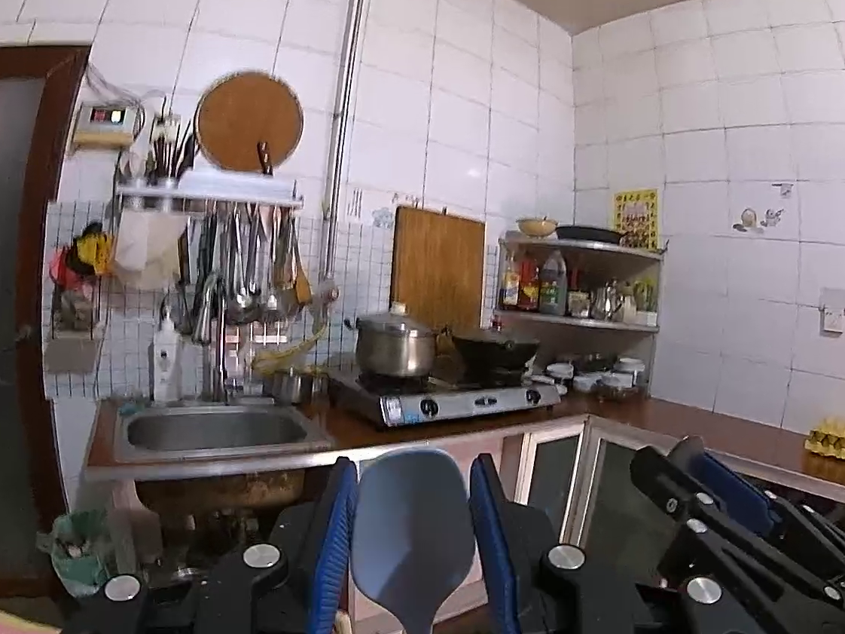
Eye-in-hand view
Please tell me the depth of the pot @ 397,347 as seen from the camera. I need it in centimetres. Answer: 131.1 cm.
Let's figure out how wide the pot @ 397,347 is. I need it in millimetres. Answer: 246 mm.
